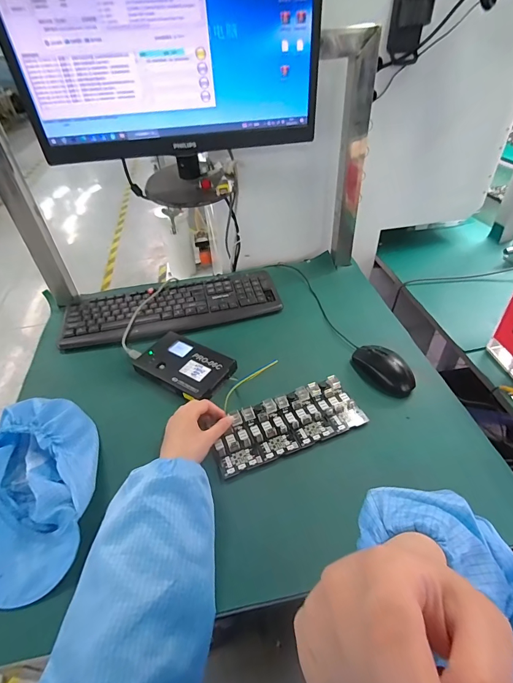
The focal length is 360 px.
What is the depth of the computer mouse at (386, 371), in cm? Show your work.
Endpoints: (356, 349), (413, 390)
True size ≈ 11.9 cm
Apparent size = √((413 − 356)² + (390 − 349)²) = 70 px
Depth = focal length × true size / apparent size = 360 × 11.9 / 70 = 61.2 cm
